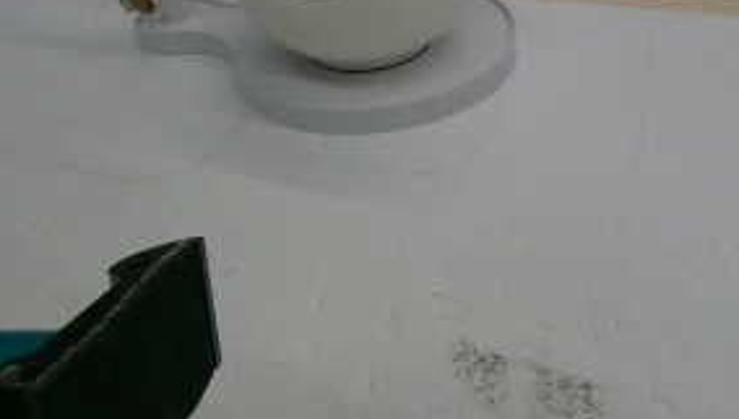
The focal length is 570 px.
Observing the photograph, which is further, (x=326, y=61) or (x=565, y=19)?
(x=565, y=19)

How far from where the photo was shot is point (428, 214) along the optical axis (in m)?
0.24

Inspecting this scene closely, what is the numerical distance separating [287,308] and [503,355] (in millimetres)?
82

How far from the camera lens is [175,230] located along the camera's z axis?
0.26m

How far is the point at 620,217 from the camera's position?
22.6 cm

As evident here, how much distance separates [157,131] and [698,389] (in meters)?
0.28

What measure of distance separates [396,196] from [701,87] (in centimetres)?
17.7

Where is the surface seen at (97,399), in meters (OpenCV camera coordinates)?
(-0.030, 0.021, 0.064)

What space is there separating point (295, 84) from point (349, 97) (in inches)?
1.41

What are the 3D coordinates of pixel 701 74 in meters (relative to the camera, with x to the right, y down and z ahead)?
(0.181, -0.074, 0.297)

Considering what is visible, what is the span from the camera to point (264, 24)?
294mm

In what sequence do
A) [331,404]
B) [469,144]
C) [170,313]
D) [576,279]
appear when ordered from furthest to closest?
[469,144], [576,279], [331,404], [170,313]

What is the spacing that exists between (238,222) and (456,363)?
11.9 cm

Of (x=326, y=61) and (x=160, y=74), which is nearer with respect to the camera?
(x=326, y=61)

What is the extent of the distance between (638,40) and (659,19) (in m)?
0.03

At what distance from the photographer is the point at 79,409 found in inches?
2.41

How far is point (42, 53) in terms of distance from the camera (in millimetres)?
412

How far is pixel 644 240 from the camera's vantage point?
0.706 feet

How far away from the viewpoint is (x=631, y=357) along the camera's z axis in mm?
179

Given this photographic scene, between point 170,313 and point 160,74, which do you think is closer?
point 170,313

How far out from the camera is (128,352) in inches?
2.74

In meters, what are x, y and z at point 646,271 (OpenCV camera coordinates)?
(0.104, 0.023, 0.204)

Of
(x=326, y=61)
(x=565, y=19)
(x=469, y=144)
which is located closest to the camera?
(x=469, y=144)
